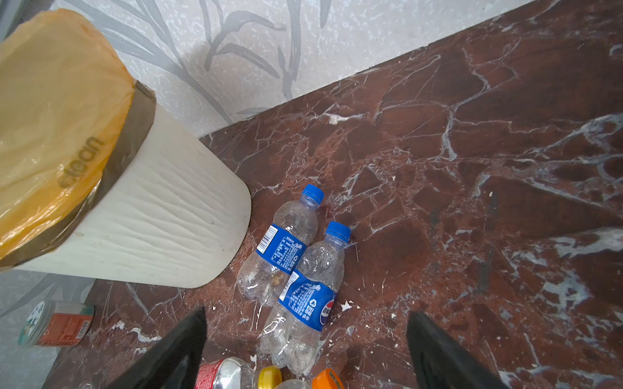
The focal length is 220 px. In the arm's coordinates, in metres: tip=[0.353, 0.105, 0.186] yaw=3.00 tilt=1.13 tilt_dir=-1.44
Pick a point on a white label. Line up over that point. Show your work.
White label: at (269, 235)
Where the gripper would land: (385, 338)
Offset right in the image ≈ -0.111 m
Offset up in the image ≈ 0.106 m
Image right, in the arm's axes = (cos(yaw), sin(yaw)) = (cos(3.00), sin(3.00)) = (-0.990, 0.141)
Image up, in the arm's axes = (-sin(yaw), cos(yaw)) = (-0.141, -0.990)
Move = offset right × image right + offset up × image up = -0.111 × (-0.990, 0.141) + 0.106 × (-0.141, -0.990) = (0.095, -0.121) m
Target = tip + move = (0.353, 0.105) + (0.095, -0.121) = (0.448, -0.016) m
Length of the move = √(0.095² + (-0.121)²) = 0.154 m
Lined up before moving (within 0.02 m)? 0.154 ≥ 0.02, so no
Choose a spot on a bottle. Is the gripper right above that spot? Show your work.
Bottle: at (267, 268)
Where the gripper would land: (385, 338)
Offset right in the image ≈ -0.115 m
Offset up in the image ≈ 0.069 m
Image right, in the arm's axes = (cos(yaw), sin(yaw)) = (cos(3.00), sin(3.00)) = (-0.990, 0.141)
Image up, in the arm's axes = (-sin(yaw), cos(yaw)) = (-0.141, -0.990)
Move = offset right × image right + offset up × image up = -0.115 × (-0.990, 0.141) + 0.069 × (-0.141, -0.990) = (0.104, -0.085) m
Target = tip + move = (0.353, 0.105) + (0.104, -0.085) = (0.457, 0.020) m
Length of the move = √(0.104² + (-0.085)²) = 0.134 m
Lined up (within 0.02 m)? 0.134 ≥ 0.02, so no
